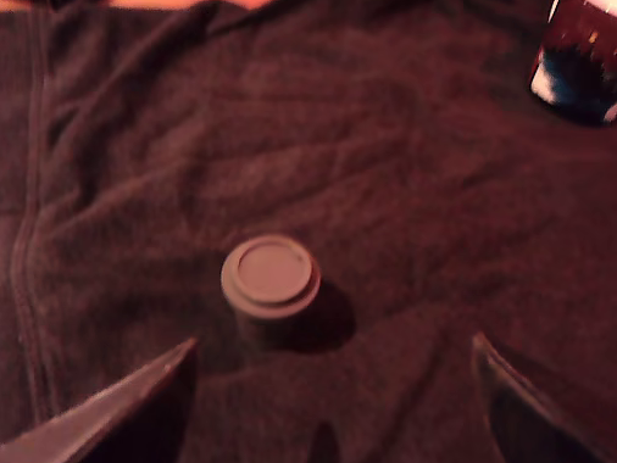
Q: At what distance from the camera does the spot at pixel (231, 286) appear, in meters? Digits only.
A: 0.200
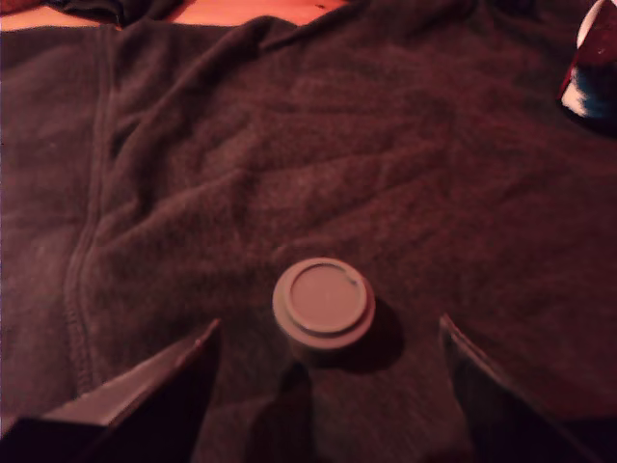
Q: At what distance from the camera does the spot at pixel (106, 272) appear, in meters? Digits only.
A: 0.178
